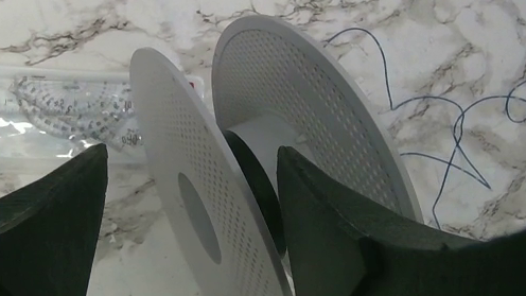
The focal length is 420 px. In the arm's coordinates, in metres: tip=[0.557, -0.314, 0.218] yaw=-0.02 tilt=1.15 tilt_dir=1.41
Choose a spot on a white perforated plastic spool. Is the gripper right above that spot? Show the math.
White perforated plastic spool: pixel (272, 70)
Where the gripper would land: (132, 186)
Gap right in the picture ≈ 0.057 m
Gap up in the picture ≈ 0.053 m
Picture right, in the arm's axes = (cos(yaw), sin(yaw)) = (cos(-0.02), sin(-0.02)) = (1.000, -0.020)
Picture up, in the arm's axes = (-sin(yaw), cos(yaw)) = (0.020, 1.000)
Move = gap right × picture right + gap up × picture up = 0.057 × (1.000, -0.020) + 0.053 × (0.020, 1.000) = (0.058, 0.052) m
New position = tip + move = (0.557, -0.314) + (0.058, 0.052) = (0.615, -0.262) m
Length of the move = √(0.058² + 0.052²) = 0.078 m
Lined up (within 0.02 m)? 0.078 ≥ 0.02, so no
